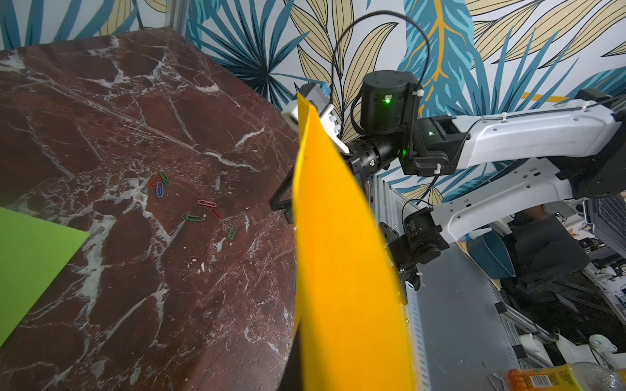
Input: Camera-to-surface at (178,307) range? Give it in centimeters. No need to be exact.
Output: Its depth is about 27 cm.
Input: Could you tell me how far apart the surface at (484,97) and the surface at (91,275) really are? Give it in centimeters. No need to be exact.
Output: 84 cm
Input: Find which of the surface at (146,184) and the surface at (484,97) lies farther from the camera.
Output: The surface at (484,97) is further away.
Input: Tell me how far into the scene the surface at (532,265) sits, measured from the camera. Give it in centimeters. No need to be exact.
Output: Its depth is about 172 cm.
Input: In this image, is the surface at (96,109) over 80 cm away from the camera?
Output: no
